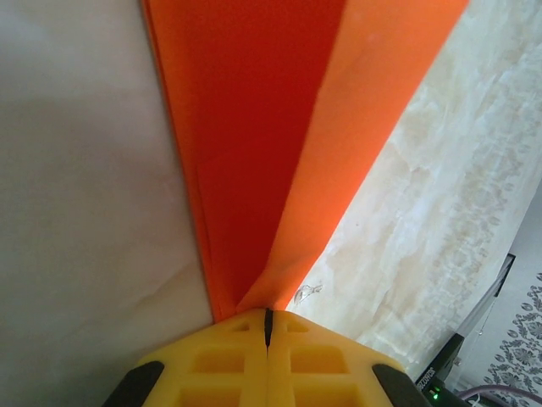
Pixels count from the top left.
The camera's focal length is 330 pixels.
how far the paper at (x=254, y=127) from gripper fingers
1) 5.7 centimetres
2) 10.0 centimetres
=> 1
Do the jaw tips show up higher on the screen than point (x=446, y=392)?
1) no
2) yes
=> 2
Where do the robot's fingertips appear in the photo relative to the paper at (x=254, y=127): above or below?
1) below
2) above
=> 1
